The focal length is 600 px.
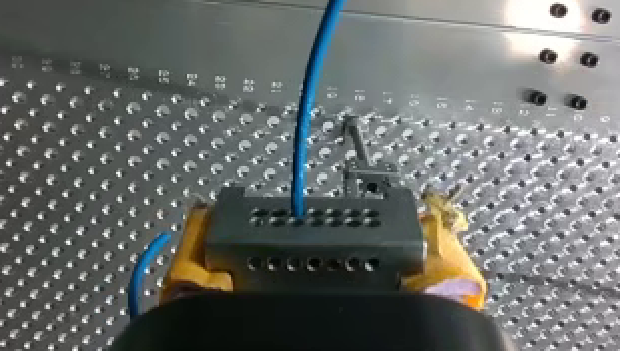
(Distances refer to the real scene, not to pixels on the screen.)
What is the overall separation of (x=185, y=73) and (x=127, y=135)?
6.5 cm

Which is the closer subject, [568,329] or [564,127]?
[564,127]

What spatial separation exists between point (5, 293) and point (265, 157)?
24.3cm

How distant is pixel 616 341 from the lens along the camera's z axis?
0.510 meters

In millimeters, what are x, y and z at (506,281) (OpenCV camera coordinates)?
(161, 87, 490)

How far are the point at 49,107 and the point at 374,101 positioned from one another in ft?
0.769

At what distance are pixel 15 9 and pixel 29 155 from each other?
0.104 meters

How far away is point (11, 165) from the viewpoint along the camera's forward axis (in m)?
0.456

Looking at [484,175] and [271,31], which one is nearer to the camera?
[271,31]

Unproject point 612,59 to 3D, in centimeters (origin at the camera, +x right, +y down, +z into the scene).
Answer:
(21.4, -8.2, 43.1)

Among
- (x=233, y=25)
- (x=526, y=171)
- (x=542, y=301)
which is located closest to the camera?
(x=233, y=25)

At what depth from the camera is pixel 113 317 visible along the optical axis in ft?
1.644

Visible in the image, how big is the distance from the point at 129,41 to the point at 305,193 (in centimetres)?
16.6

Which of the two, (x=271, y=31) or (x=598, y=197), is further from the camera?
(x=598, y=197)

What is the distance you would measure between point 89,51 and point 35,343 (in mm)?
253

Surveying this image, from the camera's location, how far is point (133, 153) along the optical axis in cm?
45.3

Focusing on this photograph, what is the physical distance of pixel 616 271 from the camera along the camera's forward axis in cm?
48.7

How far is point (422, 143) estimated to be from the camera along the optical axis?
45.1 centimetres

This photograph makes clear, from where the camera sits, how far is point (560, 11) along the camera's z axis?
41.6cm

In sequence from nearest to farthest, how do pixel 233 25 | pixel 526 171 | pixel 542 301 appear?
pixel 233 25, pixel 526 171, pixel 542 301

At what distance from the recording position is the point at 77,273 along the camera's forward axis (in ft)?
1.593

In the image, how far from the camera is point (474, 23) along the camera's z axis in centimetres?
42.3

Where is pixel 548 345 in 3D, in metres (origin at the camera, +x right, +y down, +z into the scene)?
(0.204, 0.146, 0.510)
